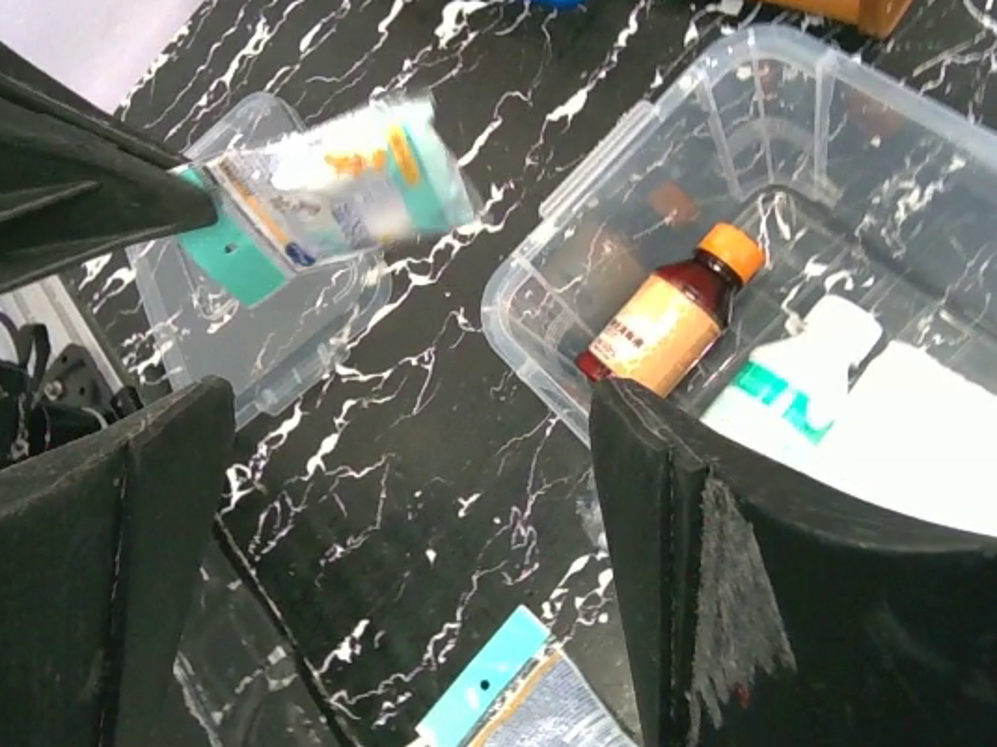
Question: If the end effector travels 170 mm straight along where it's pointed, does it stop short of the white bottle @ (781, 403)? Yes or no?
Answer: No

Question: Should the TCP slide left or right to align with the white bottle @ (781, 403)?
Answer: Right

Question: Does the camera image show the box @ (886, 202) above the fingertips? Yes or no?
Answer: Yes

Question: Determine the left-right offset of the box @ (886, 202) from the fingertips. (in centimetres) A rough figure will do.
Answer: Right 20 cm

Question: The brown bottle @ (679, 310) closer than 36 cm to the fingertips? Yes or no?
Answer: Yes

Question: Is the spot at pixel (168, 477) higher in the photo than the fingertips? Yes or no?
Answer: No

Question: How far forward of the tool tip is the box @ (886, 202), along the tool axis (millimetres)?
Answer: 146 mm

